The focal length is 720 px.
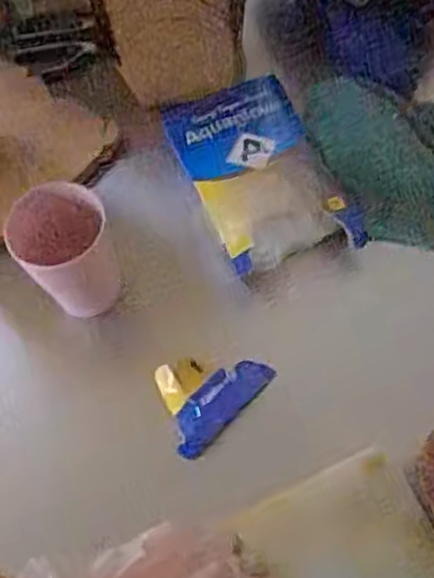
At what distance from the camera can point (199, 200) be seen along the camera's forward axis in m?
0.602

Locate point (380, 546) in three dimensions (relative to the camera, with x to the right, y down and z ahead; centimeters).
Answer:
(10.8, 17.0, 48.1)

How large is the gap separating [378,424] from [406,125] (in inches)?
17.21

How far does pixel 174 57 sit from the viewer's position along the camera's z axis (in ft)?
2.137

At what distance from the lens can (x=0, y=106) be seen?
0.729 meters

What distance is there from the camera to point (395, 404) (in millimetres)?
895

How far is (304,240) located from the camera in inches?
23.12

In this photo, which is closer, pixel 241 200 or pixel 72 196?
pixel 72 196

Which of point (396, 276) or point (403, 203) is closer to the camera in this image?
point (403, 203)

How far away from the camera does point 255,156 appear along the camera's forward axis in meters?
0.618

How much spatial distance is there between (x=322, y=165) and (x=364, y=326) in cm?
33.2

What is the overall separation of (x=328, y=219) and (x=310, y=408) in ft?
1.251

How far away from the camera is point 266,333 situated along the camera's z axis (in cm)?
83.5

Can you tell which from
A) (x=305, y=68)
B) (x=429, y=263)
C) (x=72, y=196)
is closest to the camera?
(x=72, y=196)

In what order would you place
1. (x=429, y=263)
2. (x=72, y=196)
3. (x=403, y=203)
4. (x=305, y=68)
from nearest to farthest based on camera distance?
(x=72, y=196) < (x=403, y=203) < (x=305, y=68) < (x=429, y=263)

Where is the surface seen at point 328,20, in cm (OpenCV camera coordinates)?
(10.8, -26.0, 68.6)

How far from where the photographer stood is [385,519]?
1.595 feet

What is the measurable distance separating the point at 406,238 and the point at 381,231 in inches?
0.89

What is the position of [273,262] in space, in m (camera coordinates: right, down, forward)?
(0.046, -0.022, 0.589)

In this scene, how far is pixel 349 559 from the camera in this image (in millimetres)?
483

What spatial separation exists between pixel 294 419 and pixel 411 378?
0.504ft

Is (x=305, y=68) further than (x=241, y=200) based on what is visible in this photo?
Yes

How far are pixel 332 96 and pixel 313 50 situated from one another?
0.304ft
